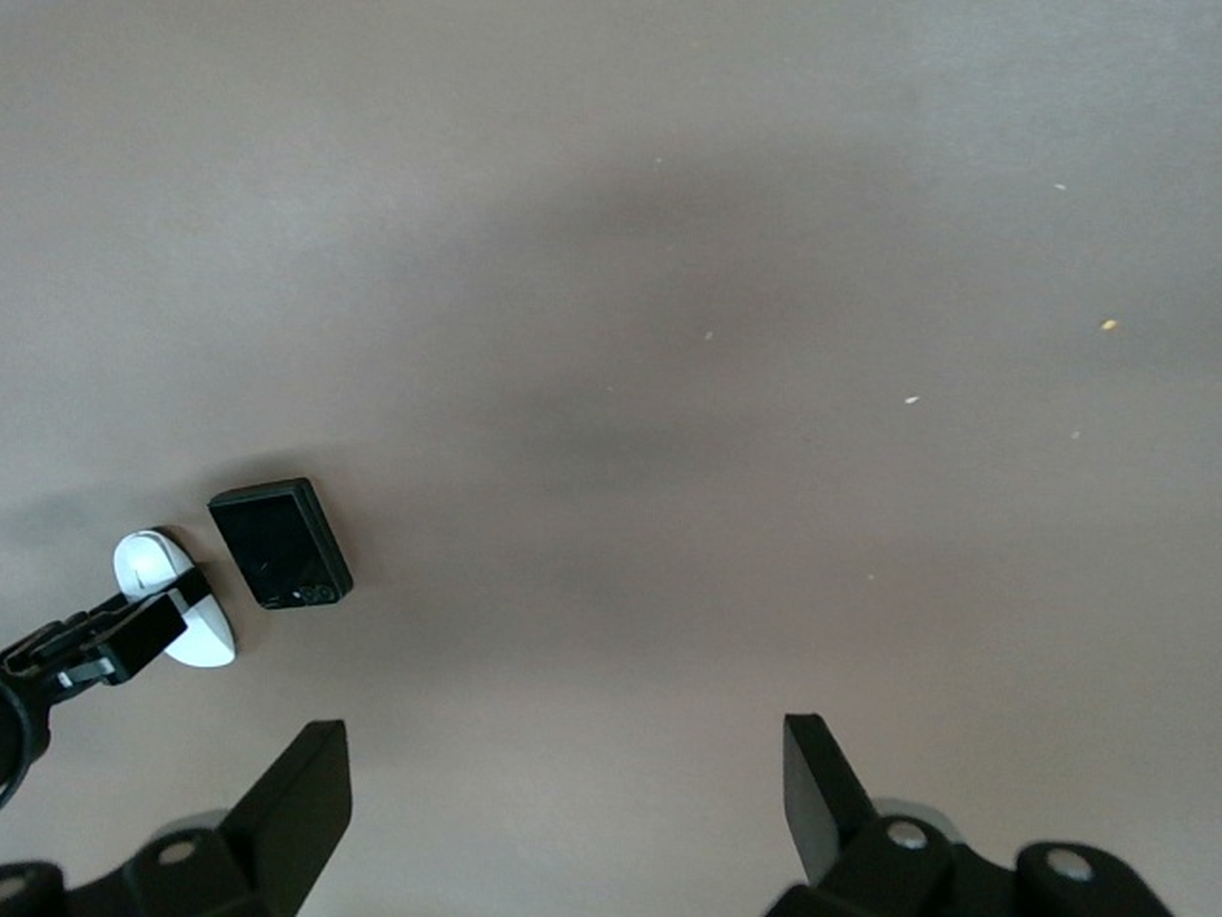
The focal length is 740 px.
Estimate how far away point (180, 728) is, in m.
0.600
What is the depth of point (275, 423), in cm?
44.5
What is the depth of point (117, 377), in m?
0.463
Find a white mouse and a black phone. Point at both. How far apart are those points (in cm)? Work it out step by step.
White mouse: pixel (149, 562), depth ≈ 49.3 cm
Black phone: pixel (273, 526), depth ≈ 45.8 cm
Offset in the image plane ≈ 10.4 cm
Depth offset = 49.3 - 45.8 = 3.5 cm
Distance = √(offset in the image plane² + depth offset²) = √(10.4² + 3.5²) = 11.0 cm
